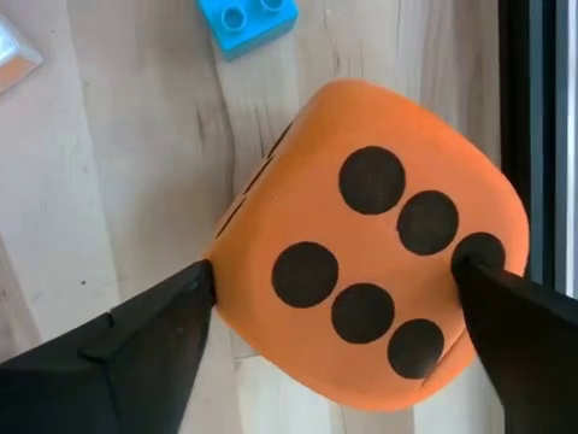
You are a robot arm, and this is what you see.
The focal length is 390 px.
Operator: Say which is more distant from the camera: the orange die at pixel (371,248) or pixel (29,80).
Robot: pixel (29,80)
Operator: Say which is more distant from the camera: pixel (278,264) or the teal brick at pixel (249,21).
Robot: the teal brick at pixel (249,21)
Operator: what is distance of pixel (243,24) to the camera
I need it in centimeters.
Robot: 12.6 centimeters
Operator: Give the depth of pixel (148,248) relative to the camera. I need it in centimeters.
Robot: 15.0 centimeters
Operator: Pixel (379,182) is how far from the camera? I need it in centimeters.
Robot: 9.2 centimeters
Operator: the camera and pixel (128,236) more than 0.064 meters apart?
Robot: yes
